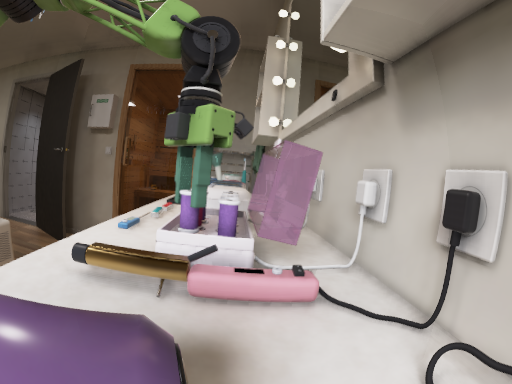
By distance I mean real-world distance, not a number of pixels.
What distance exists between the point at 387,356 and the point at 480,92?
0.899 ft

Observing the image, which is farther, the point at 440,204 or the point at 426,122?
the point at 426,122

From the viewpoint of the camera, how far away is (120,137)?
7.986 ft

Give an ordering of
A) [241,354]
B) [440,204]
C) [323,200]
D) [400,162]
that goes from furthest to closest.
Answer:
[323,200], [400,162], [440,204], [241,354]

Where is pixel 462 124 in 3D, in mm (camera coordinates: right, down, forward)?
(228, -75, 200)

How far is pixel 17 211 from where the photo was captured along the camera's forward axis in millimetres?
2767

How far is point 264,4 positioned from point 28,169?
440.1 centimetres

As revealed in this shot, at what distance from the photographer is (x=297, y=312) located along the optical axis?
242mm

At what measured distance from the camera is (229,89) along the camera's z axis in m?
2.516

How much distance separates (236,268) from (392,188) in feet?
0.843

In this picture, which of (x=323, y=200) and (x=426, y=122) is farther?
(x=323, y=200)

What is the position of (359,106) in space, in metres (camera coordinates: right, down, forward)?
(0.213, -0.176, 0.458)

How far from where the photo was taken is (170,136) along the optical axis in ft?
1.024

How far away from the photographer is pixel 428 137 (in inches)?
10.23

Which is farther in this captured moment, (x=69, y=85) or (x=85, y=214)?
(x=85, y=214)

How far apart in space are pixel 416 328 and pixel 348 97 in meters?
0.431

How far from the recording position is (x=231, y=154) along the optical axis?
2.575 metres

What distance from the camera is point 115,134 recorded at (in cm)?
243.5

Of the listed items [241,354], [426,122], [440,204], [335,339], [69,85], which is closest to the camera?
[241,354]

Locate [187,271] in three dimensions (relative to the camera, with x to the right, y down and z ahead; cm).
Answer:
(-7.4, 8.6, 25.3)

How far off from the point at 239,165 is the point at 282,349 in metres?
2.405

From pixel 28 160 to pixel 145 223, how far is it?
4438mm

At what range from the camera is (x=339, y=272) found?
369 millimetres
